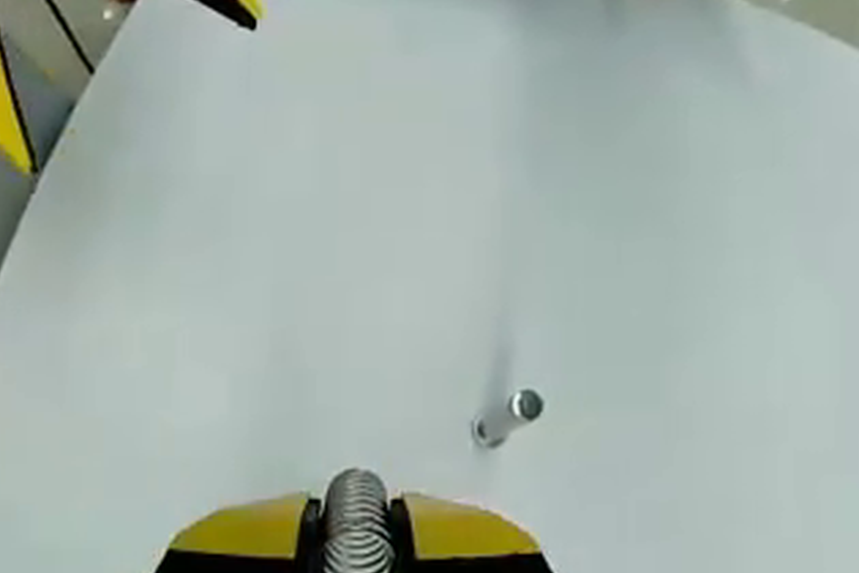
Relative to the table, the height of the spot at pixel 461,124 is 0.0 centimetres.
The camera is 25.0 centimetres above the table.
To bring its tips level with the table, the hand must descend 11.0 centimetres.
